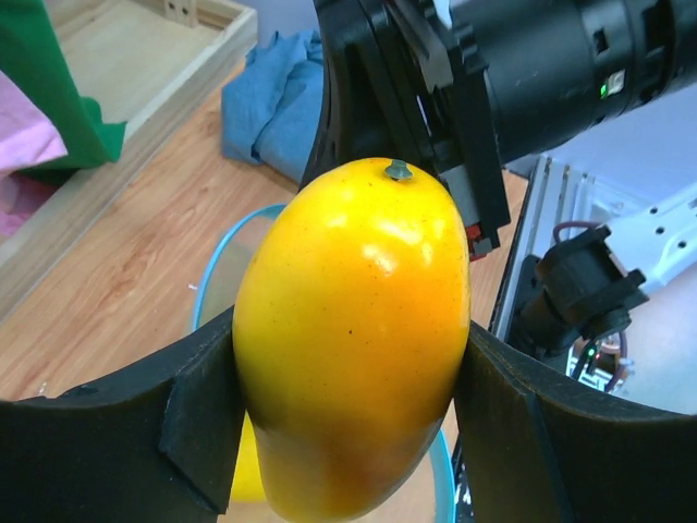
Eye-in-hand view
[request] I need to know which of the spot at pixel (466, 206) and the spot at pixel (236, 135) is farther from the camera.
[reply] spot at pixel (236, 135)
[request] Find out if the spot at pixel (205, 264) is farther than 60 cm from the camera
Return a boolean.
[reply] false
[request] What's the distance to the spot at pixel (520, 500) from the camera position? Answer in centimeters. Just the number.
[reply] 8.0
